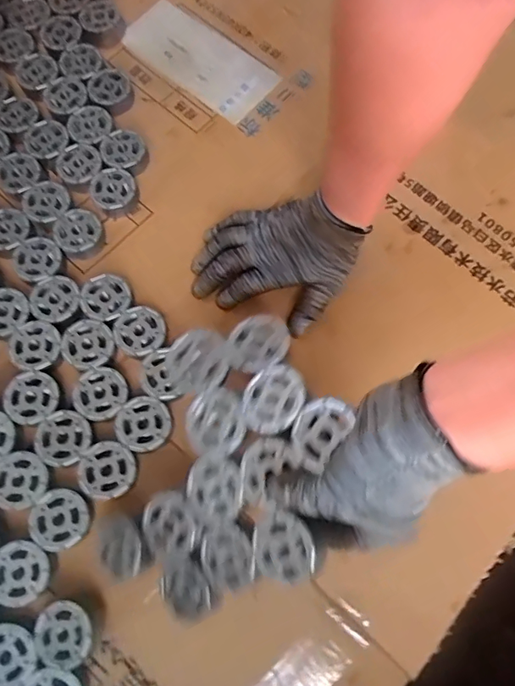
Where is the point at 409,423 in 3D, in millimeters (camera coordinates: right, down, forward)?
(90, 48, 286)

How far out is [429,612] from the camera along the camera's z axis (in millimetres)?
444

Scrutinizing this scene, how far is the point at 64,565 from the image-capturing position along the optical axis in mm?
441

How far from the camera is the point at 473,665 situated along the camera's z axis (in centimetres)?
72.5

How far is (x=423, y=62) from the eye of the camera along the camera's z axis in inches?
11.24

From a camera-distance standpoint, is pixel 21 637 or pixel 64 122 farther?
pixel 64 122

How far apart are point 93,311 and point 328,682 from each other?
0.409 m

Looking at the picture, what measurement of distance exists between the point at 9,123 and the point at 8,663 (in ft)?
1.832

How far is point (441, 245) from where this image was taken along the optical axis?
0.542m

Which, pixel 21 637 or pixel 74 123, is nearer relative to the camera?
pixel 21 637

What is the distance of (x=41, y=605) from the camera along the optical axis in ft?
1.386

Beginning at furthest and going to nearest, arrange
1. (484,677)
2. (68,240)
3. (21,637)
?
1. (484,677)
2. (68,240)
3. (21,637)

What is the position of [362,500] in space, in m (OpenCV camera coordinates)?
(0.064, 0.096, 0.295)

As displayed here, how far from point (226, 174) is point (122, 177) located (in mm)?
123

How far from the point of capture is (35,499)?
1.450 ft

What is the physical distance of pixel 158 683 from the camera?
42.4 cm

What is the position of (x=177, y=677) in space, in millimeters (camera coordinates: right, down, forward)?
(-70, 295, 427)

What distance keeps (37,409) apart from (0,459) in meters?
0.055

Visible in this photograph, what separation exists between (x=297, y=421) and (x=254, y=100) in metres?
0.431

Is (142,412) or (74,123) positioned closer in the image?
(142,412)

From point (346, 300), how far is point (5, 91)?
1.573ft

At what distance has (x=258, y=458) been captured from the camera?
1.224 ft

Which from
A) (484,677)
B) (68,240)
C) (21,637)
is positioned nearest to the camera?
(21,637)
